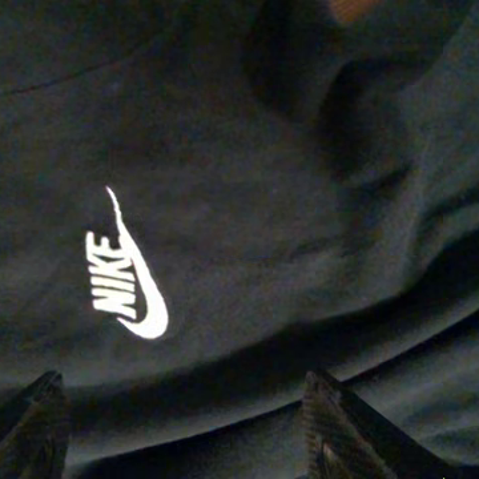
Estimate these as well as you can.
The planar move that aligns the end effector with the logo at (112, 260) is 1 inch to the left and 0 inches up.
